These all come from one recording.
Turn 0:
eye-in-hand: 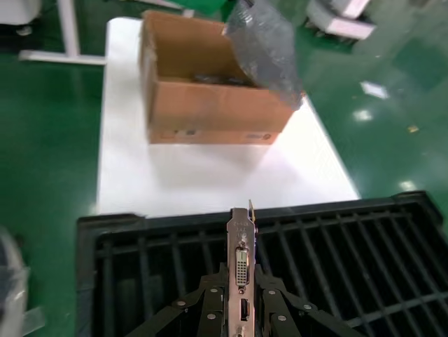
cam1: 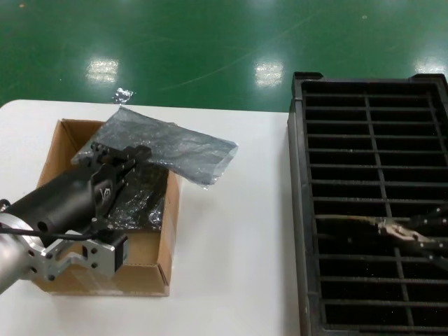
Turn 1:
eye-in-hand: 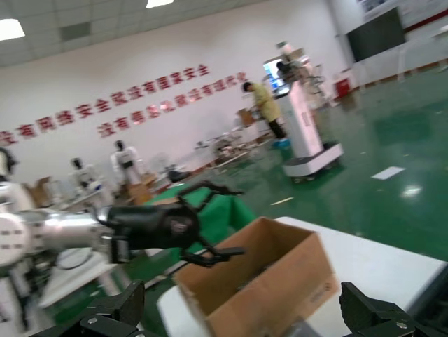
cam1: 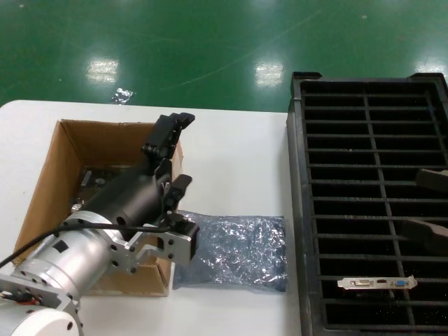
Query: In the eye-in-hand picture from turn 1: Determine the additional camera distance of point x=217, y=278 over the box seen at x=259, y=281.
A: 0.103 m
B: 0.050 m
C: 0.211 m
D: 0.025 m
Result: C
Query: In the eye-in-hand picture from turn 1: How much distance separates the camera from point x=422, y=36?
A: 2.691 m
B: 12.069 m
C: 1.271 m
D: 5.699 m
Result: D
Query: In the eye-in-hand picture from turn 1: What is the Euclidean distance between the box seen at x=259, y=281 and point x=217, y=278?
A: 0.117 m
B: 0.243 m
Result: B
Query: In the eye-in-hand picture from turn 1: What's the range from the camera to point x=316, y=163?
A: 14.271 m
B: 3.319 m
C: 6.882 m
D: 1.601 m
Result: B
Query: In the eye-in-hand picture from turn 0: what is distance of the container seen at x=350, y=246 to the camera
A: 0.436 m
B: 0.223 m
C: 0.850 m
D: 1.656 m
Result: A
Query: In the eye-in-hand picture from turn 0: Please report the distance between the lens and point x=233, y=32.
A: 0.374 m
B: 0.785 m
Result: A
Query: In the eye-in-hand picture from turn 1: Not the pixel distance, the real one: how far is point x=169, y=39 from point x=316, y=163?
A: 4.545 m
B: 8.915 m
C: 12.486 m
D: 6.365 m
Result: A
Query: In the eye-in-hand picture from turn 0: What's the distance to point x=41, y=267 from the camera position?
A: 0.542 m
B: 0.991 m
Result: B
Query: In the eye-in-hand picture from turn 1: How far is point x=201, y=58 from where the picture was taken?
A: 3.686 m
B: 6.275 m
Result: B
